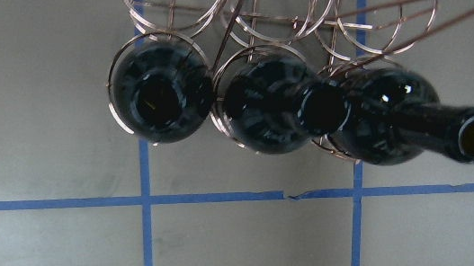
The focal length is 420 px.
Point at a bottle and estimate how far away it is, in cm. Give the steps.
Location: (398, 120)
Opposite edges: (404, 70), (404, 161)
Span in pixels = 161 − 70 = 91 px
Actual span ≈ 6.3 cm
Depth = focal length × actual span / span in pixels = 420 × 6.3 / 91 = 29.1 cm
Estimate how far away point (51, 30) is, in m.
0.430
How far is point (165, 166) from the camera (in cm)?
45.5
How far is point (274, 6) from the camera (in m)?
0.437
